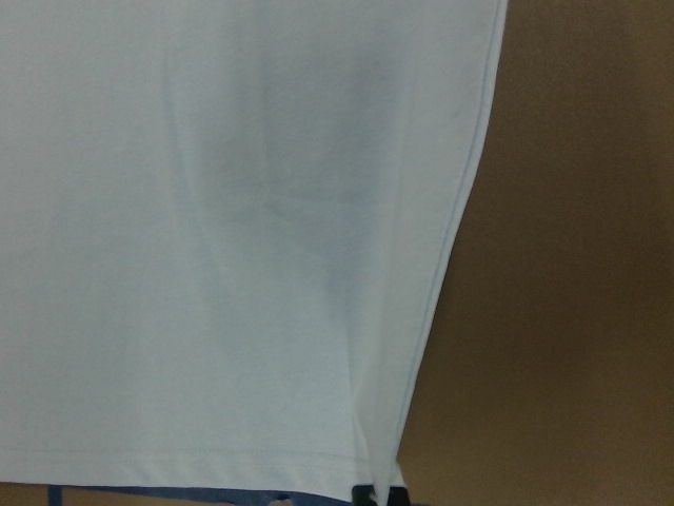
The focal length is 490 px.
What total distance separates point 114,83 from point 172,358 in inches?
6.15

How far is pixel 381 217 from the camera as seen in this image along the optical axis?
239 millimetres

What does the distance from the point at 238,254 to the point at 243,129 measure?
0.215ft

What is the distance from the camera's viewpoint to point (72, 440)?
0.28 m

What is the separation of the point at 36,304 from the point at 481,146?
0.26 meters

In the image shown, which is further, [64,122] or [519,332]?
[64,122]

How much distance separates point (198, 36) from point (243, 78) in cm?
3.7

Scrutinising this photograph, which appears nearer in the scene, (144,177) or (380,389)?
(380,389)

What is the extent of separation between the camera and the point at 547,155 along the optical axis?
22.3cm

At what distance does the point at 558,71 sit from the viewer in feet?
0.73

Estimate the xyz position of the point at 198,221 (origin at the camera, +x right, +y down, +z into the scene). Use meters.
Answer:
(-0.074, -0.016, 0.259)

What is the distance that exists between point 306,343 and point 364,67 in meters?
0.14

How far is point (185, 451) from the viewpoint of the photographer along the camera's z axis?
260 mm

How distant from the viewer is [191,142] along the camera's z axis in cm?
26.1

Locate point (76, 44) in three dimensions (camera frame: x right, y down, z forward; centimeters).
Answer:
(-15.1, -11.9, 28.0)

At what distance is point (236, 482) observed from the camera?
25.4 cm

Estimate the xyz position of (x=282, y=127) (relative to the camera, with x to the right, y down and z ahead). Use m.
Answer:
(-0.028, -0.064, 0.249)

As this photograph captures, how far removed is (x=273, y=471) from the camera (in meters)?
0.25

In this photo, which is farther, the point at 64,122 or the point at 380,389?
the point at 64,122

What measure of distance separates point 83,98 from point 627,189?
28.6 cm

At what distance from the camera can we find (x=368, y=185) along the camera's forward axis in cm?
24.1
